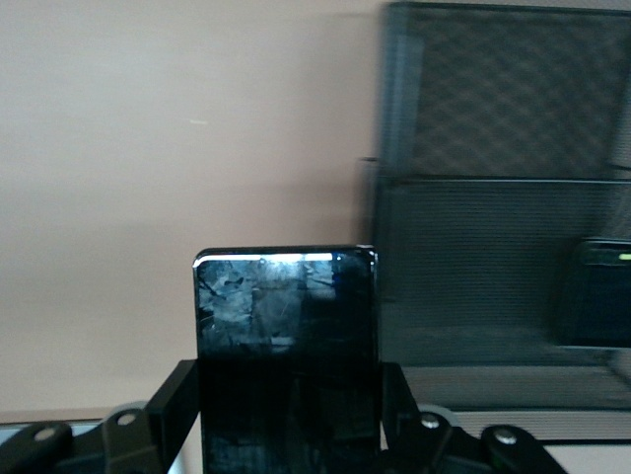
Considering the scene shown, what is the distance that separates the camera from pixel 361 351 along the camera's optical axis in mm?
141

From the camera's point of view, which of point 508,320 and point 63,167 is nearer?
point 63,167

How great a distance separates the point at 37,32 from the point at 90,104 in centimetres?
6.9

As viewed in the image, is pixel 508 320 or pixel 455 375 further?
pixel 508 320

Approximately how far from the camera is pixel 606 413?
0.307m

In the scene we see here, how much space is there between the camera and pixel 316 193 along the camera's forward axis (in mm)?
380

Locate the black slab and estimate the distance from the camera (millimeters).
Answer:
(287, 355), 143 millimeters

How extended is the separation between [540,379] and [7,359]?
558 mm

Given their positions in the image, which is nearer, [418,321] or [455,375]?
[455,375]

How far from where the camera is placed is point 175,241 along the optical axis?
1.282 feet

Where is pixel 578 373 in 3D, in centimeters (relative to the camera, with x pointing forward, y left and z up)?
(35.9, -24.7, -12.8)

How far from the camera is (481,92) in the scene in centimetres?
35.7

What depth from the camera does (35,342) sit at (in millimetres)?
419

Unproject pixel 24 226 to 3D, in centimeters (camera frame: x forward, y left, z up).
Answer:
(38.2, 29.7, 1.2)

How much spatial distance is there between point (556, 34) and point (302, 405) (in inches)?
15.36

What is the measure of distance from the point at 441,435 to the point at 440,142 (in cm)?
31.5

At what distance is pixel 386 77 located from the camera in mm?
351

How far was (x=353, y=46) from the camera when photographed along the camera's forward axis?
34.4 centimetres
